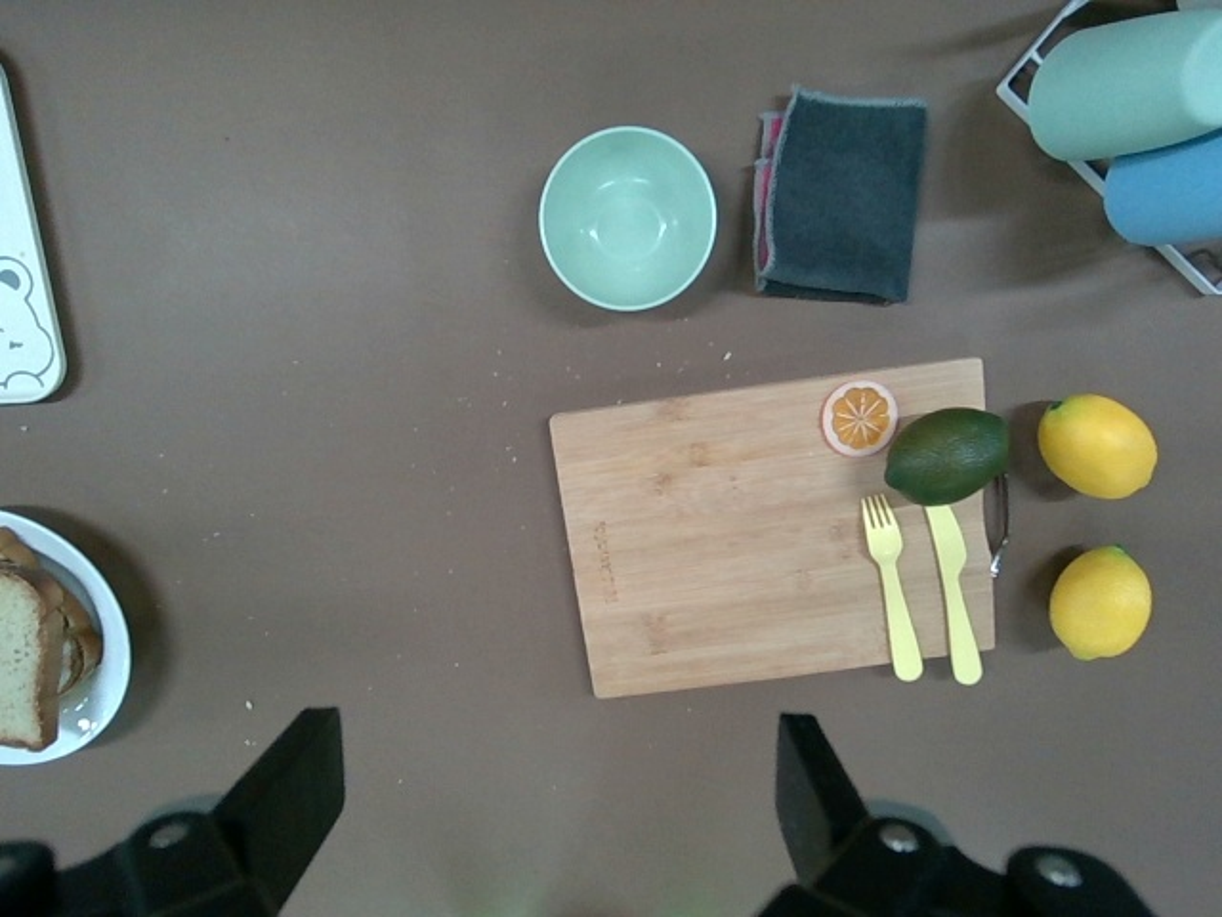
Which of the two, the orange slice or the green bowl at 631,205, is physically smaller?

the orange slice

In which horizontal direction must the orange slice be translated to be centred in the frame?

left

Given the white plate at 90,705, is the green bowl at 631,205 left or right of it in the image?

right

In the frame, is the cutting board at 722,568 to the right or to the left of the white plate at 90,705?

right

To land on the orange slice, should the white plate at 90,705 move up or down on screen?

up

